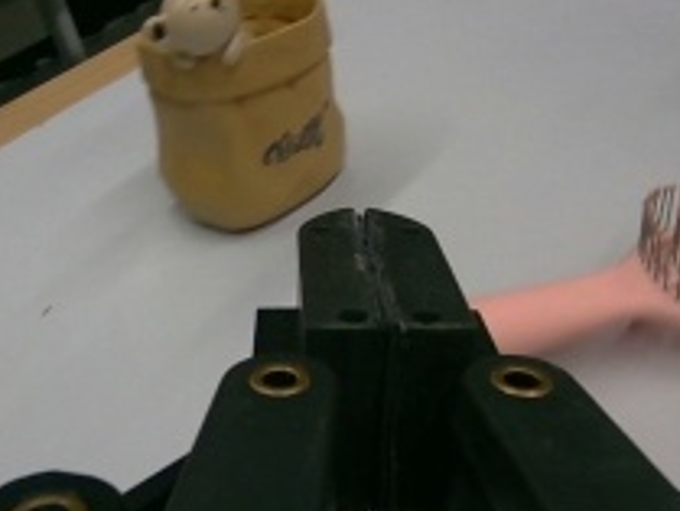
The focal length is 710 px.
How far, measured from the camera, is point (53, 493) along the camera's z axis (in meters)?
0.061

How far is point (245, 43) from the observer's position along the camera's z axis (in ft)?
0.852

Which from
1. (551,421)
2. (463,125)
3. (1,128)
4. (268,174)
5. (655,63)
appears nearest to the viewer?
(551,421)

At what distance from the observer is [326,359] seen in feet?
0.269

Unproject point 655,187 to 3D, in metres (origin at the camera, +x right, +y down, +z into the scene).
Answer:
(0.128, -0.027, 0.294)

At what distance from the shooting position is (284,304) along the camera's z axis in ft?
0.871

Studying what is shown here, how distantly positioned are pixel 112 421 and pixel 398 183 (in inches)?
6.35

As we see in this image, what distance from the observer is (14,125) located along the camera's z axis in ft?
1.510

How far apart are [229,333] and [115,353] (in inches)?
1.69

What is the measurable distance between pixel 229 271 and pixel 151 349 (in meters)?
0.048

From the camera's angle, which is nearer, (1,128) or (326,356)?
(326,356)

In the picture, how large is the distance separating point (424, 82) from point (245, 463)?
0.352m

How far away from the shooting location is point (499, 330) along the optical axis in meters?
0.211

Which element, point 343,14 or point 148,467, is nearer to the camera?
point 148,467

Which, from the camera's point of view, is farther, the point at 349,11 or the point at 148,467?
the point at 349,11

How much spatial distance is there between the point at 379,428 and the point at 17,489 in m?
0.041

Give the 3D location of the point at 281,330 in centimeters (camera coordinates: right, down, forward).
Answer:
(-0.8, 1.0, 9.4)

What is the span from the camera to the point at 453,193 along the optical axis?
1.011 feet

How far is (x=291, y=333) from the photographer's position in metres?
0.093

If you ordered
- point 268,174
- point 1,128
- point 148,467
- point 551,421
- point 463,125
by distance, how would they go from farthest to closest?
point 1,128 > point 463,125 > point 268,174 > point 148,467 > point 551,421

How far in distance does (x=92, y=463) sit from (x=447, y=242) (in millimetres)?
155

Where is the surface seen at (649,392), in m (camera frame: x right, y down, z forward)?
(0.094, 0.042, 0.216)

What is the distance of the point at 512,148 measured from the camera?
1.089 feet
